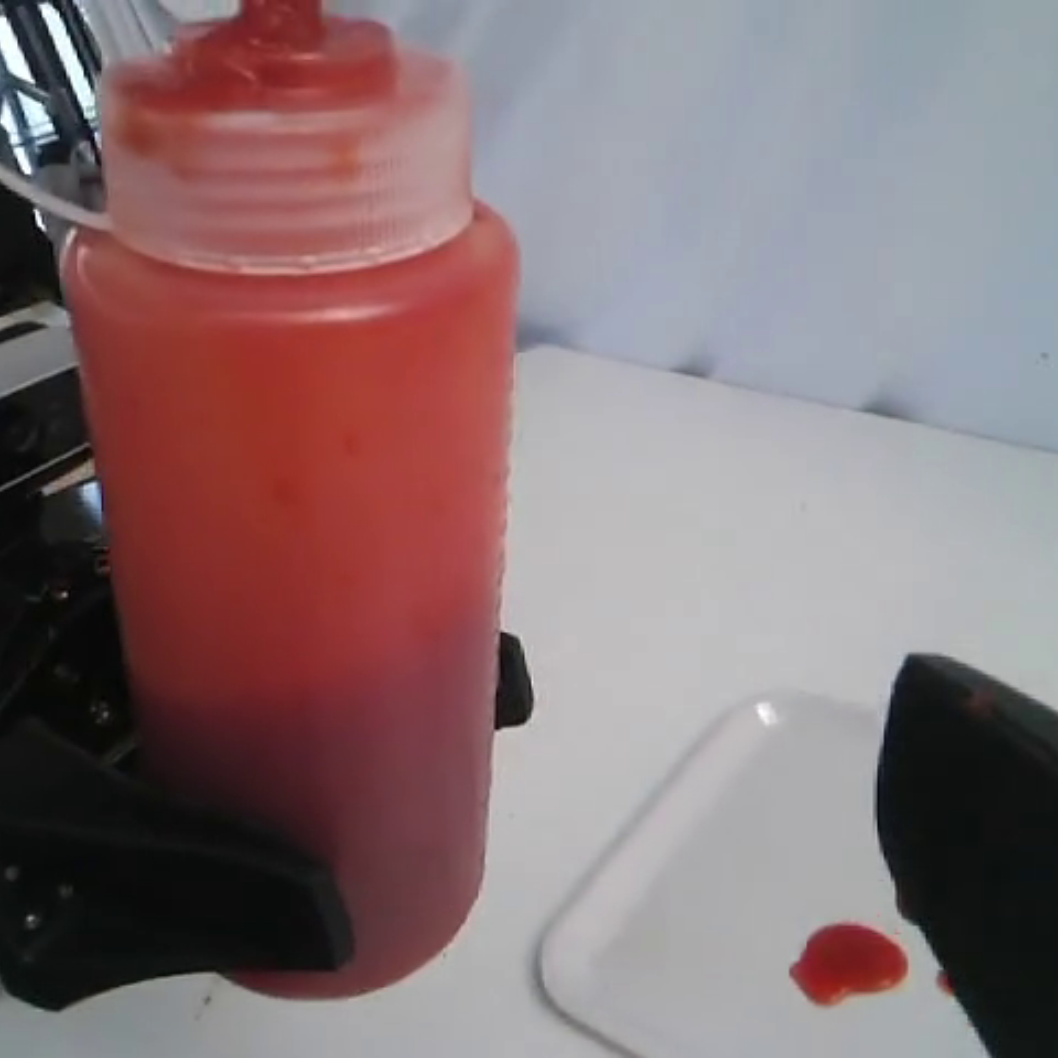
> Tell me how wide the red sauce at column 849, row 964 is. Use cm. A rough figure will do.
3 centimeters.
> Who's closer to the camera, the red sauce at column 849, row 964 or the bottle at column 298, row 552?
The bottle.
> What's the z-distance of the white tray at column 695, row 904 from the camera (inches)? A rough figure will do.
17 inches.
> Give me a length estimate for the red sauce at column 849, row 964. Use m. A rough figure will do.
0.04 meters.
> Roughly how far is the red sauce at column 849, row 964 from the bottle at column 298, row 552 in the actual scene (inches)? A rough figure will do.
13 inches.
